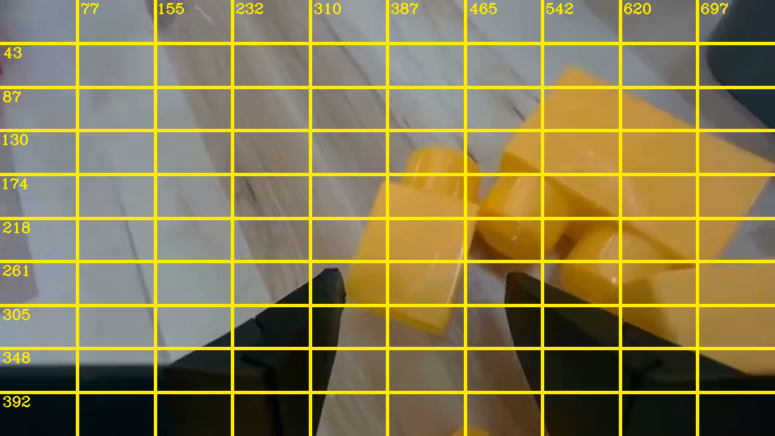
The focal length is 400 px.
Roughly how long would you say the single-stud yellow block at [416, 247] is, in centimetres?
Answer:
5.7 cm.
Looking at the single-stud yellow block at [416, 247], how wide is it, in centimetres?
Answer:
3.0 cm.
